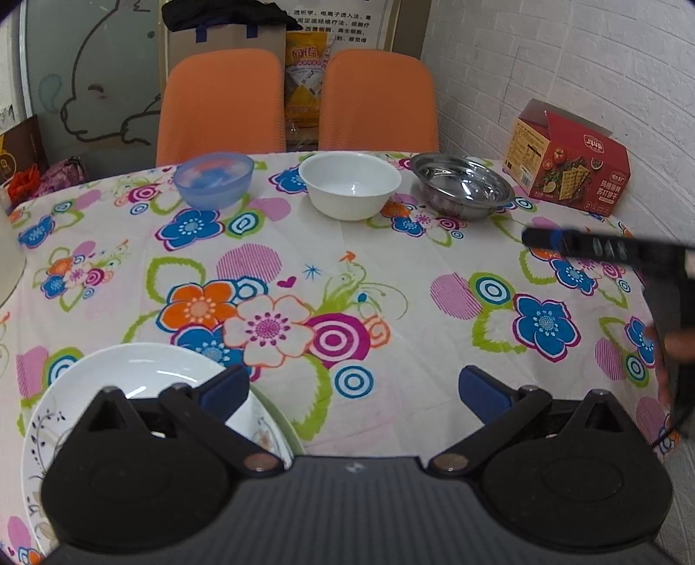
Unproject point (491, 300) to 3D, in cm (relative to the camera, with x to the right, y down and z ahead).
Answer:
(13.0, 1.1, 30.0)

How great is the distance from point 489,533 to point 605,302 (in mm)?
407

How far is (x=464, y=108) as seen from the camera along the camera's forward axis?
3.114ft

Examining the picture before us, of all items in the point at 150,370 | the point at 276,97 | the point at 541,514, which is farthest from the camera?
the point at 276,97

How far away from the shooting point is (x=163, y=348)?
6.65 inches

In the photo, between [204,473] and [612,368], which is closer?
[204,473]

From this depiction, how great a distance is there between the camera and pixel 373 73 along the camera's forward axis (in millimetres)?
789

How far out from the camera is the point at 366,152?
0.51m

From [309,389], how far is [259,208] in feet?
0.75

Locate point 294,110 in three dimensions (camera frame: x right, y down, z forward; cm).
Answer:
(-24.2, -66.8, 106.3)

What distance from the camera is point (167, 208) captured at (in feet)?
1.13

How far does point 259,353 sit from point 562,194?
0.55 metres

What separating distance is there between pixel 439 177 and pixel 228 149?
628mm

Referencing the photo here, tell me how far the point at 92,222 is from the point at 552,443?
1.591 feet

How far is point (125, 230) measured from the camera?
0.31m

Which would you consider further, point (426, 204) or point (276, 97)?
point (276, 97)

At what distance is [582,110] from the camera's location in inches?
20.54

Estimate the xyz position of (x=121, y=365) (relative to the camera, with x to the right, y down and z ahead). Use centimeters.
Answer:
(-15.0, 4.9, 16.0)

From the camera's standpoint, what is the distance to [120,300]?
0.790 feet

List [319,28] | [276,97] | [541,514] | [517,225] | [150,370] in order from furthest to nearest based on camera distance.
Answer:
1. [319,28]
2. [276,97]
3. [517,225]
4. [150,370]
5. [541,514]

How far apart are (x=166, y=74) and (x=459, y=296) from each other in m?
1.35

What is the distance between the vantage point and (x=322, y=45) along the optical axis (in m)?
1.00
